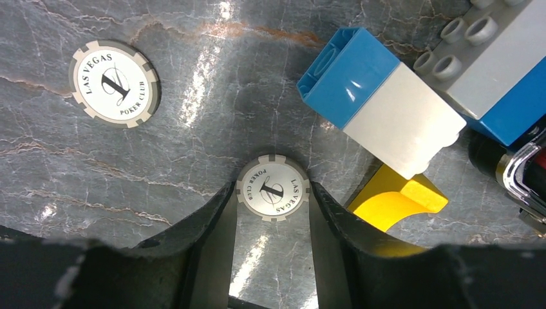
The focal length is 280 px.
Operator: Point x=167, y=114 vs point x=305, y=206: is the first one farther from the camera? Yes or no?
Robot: no
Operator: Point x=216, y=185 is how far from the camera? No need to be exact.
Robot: 0.15m
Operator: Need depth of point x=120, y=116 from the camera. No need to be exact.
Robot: 0.13m
